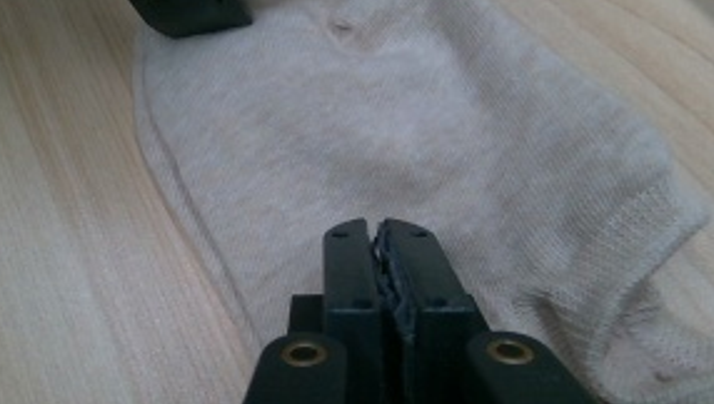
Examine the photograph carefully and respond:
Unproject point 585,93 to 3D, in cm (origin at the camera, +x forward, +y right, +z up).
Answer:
(10.8, 4.4, 2.1)

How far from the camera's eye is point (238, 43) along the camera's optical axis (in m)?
0.138

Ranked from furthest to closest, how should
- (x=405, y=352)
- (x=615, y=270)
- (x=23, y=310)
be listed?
1. (x=23, y=310)
2. (x=615, y=270)
3. (x=405, y=352)

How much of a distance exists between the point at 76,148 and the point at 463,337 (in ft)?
0.353

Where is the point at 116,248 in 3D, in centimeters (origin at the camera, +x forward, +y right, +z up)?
(12.0, -5.5, -1.1)

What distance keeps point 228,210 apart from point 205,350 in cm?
3.2

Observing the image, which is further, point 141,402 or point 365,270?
point 141,402

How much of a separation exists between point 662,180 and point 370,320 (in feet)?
0.209

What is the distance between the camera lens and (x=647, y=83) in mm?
132

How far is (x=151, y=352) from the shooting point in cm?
11.1

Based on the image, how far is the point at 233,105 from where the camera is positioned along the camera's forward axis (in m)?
0.132

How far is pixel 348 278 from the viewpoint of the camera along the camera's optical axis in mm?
76

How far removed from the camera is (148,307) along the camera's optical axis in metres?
0.115

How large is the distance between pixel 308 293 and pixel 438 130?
4.2 cm

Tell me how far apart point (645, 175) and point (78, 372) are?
11.8 cm

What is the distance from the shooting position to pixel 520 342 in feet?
0.219

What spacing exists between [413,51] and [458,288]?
0.068m

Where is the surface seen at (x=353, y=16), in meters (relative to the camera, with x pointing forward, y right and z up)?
(0.131, -0.001, 0.044)

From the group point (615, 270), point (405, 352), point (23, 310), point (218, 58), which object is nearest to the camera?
point (405, 352)

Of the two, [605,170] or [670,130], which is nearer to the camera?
[605,170]

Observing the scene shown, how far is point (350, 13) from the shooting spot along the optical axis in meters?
0.131

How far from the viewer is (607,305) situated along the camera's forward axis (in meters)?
0.093
